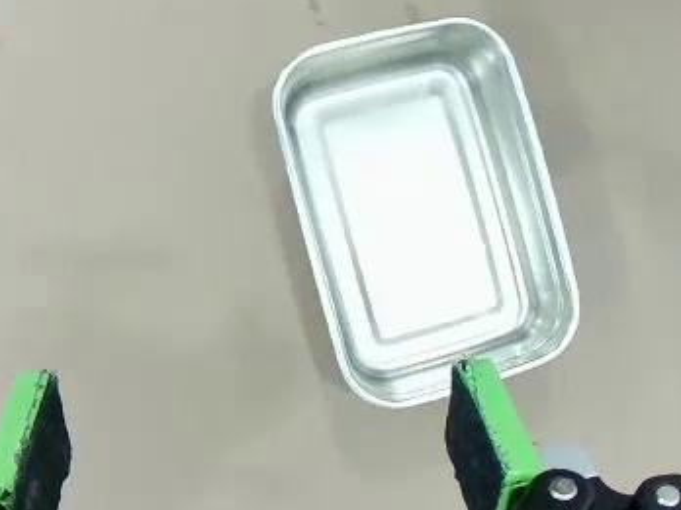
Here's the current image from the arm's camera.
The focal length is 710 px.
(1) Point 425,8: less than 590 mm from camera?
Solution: yes
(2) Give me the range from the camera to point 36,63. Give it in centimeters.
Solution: 39 cm
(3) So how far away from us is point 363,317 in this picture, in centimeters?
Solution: 40 cm
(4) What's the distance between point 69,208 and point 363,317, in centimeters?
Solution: 18 cm
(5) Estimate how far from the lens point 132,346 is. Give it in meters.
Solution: 0.39 m
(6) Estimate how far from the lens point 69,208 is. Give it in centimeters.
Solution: 39 cm
